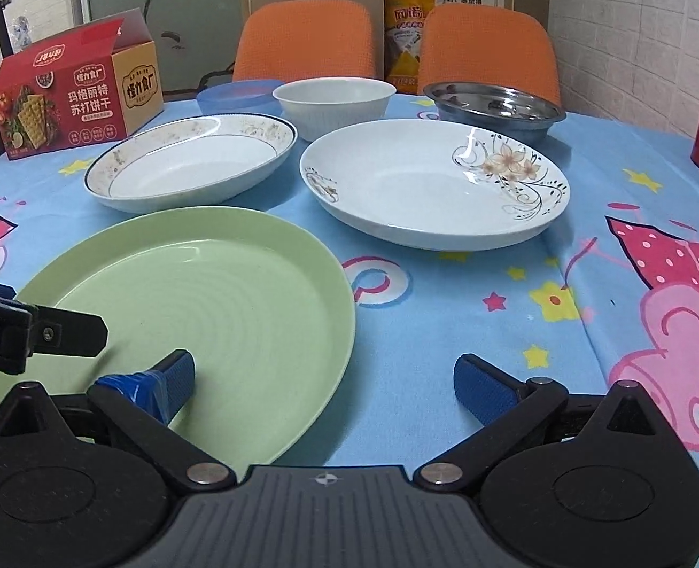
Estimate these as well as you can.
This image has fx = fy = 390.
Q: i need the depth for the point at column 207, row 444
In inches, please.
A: 5.0 in
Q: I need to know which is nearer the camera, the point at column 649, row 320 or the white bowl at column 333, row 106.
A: The point at column 649, row 320
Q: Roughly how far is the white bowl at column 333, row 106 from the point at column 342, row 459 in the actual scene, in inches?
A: 10.4 in
